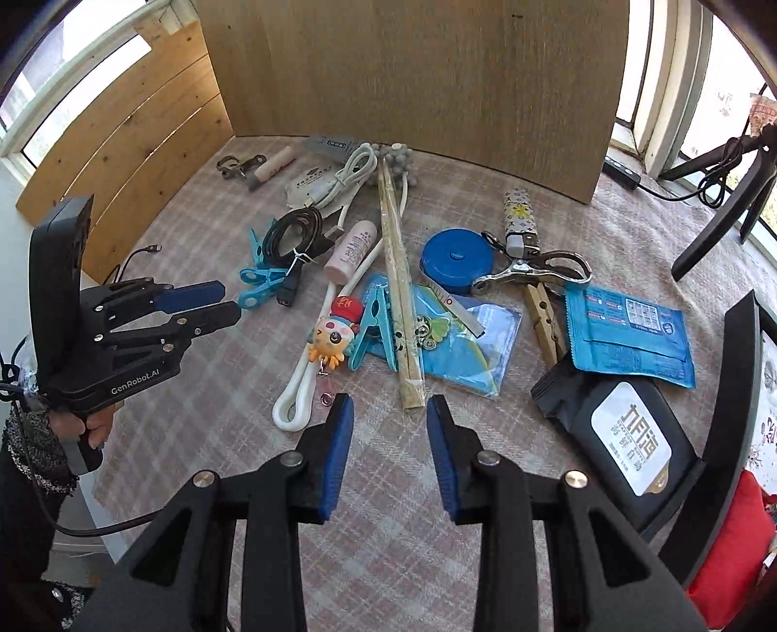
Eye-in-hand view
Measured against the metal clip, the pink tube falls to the left in the image.
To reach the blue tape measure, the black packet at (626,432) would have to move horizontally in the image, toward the left.
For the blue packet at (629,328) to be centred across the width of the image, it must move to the left.
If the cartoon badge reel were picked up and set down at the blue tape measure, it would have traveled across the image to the right.
